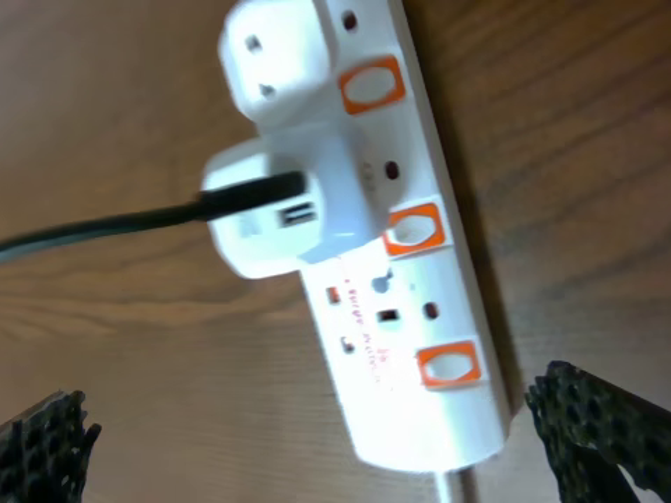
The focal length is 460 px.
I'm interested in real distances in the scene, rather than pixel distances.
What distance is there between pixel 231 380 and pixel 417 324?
147mm

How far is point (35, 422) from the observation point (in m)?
0.072

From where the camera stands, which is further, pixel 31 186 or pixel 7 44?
pixel 31 186

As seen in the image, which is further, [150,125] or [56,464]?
[150,125]

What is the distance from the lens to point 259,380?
26.5 centimetres

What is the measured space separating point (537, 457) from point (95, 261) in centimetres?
32.0

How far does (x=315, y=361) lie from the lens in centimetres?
24.0

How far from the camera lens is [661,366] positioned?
167mm

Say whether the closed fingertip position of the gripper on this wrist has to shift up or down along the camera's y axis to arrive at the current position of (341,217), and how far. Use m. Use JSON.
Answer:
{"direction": "up", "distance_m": 0.046}

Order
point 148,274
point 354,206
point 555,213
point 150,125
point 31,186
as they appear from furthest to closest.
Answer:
point 31,186 > point 148,274 > point 150,125 > point 555,213 > point 354,206

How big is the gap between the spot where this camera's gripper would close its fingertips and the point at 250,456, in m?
0.221

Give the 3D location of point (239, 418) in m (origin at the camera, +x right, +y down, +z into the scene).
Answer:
(-0.061, 0.106, 0.283)

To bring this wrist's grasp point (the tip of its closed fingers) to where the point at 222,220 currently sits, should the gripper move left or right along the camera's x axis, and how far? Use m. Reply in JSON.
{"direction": "left", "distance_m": 0.034}

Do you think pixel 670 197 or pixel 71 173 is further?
pixel 71 173

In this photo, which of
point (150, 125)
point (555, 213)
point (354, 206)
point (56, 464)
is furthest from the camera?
point (150, 125)

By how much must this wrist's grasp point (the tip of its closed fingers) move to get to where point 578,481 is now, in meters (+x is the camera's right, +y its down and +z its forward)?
(0.043, -0.003, -0.029)

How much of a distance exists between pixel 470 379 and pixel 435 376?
0.042 ft

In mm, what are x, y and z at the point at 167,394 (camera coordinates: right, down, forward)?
(-121, 103, 316)

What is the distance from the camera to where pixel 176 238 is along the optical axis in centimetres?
26.7

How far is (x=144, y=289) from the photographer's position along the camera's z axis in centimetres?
29.6

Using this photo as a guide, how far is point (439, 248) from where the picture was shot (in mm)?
172

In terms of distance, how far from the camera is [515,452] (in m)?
0.080

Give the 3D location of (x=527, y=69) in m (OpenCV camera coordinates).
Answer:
(0.066, -0.063, 0.162)

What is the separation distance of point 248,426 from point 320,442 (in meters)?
0.054

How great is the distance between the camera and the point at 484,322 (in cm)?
18.5

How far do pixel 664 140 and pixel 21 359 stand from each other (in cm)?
51.9

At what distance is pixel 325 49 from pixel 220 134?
0.091m
